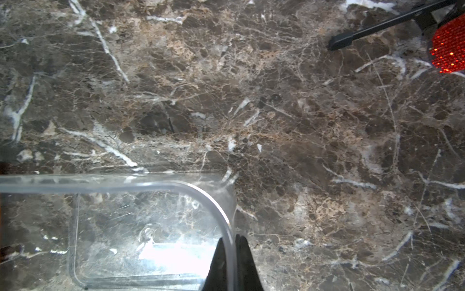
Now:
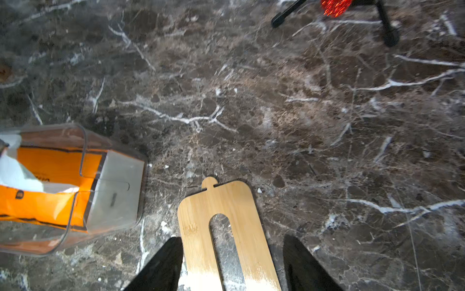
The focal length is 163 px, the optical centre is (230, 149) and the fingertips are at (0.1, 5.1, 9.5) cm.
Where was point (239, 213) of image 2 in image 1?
out of view
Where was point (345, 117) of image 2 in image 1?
[408, 222]
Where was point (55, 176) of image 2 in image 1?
out of view
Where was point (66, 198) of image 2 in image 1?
out of view
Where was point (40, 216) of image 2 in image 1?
out of view
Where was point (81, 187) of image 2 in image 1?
out of view
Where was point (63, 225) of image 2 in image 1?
out of view
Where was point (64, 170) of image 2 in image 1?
out of view
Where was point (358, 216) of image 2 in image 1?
out of view
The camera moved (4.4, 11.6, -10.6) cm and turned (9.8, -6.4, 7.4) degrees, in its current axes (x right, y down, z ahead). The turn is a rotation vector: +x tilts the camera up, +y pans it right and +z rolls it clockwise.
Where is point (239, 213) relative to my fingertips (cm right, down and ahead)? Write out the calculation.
In image 1: out of view, so can't triangulate
Estimated depth ≈ 22.5 cm
Right of the camera ≈ 1.3 cm
Down from the camera ≈ 8.2 cm
Offset = (right, down, depth) − fingertips = (1.3, 8.2, 22.5) − (0.1, 5.1, 9.5) = (1.2, 3.1, 13.0) cm
Between the fingers? no
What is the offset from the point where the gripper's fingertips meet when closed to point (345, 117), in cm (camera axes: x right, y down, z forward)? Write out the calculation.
In image 1: (408, 222)
Lens distortion: small
Corrected for the turn = (408, 222) rotated by (-9.8, 6.4, -7.4) degrees = (488, 242)
Parallax in x = 488 − 345 = 143 px
Pixels from centre = 488 − 230 = 258 px
Depth = (focal length × move right − pixels from centre × move ahead) ÷ parallax = (163 × 4.4 − 258 × (-10.6)) ÷ 143 = (717.2 − (-2734.8)) ÷ 143 = 3452 ÷ 143 = 24.1 cm
Right of the camera ≈ 17.1 cm
Down from the camera ≈ -4.4 cm
Offset = (right, down, depth) − fingertips = (17.1, -4.4, 24.1) − (0.1, 5.1, 9.5) = (17.0, -9.5, 14.6) cm
Between the fingers? no
